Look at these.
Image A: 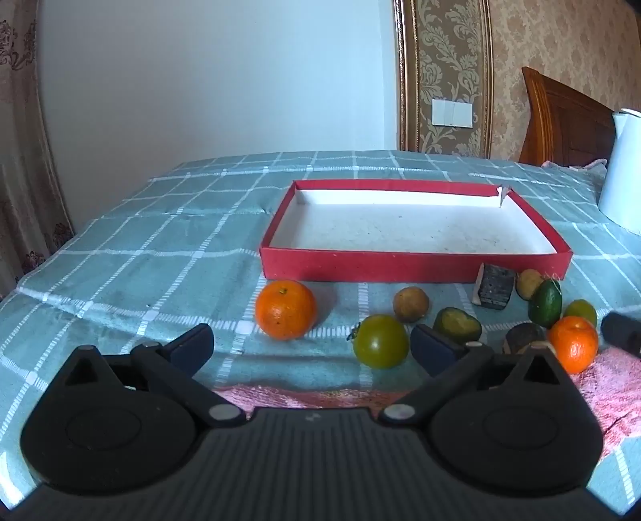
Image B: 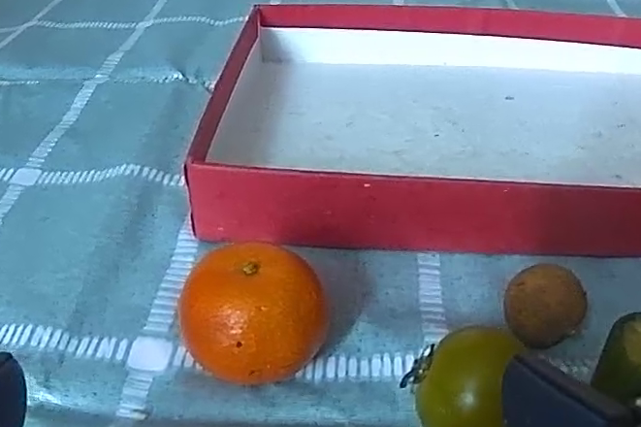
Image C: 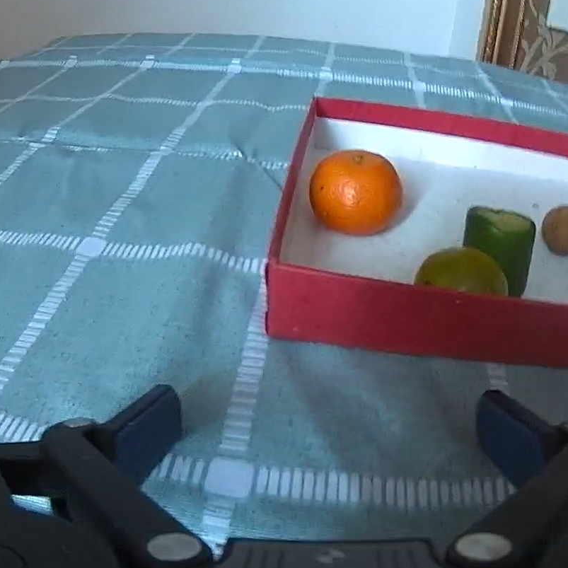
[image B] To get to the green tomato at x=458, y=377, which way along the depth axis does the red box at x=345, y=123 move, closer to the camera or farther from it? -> closer
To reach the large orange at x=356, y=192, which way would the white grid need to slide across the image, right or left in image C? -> right
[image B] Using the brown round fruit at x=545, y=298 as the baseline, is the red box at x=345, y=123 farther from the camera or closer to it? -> farther
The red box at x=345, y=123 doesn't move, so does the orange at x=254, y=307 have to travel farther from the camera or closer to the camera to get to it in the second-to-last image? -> farther
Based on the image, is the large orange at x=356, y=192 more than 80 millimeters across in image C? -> No.
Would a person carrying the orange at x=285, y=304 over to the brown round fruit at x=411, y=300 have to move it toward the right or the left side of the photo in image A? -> right
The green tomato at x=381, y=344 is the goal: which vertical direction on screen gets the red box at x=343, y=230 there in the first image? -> down
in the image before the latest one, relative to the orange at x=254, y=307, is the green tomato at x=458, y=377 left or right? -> right
